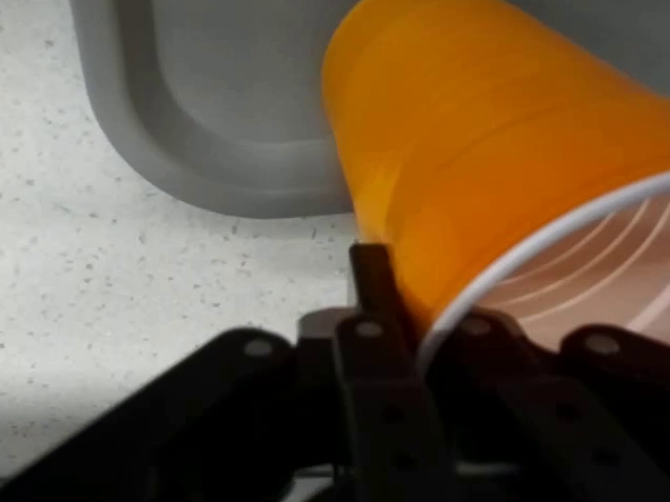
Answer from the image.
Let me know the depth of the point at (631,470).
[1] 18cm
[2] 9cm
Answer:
2
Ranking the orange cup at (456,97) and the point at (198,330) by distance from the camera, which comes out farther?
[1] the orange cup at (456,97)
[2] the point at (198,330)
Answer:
2
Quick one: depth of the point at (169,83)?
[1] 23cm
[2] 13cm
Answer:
1
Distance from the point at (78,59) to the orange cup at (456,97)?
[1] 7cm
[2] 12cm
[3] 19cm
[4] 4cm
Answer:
2
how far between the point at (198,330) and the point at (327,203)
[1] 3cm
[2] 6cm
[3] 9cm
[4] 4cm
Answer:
3
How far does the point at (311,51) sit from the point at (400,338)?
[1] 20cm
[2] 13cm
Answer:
2
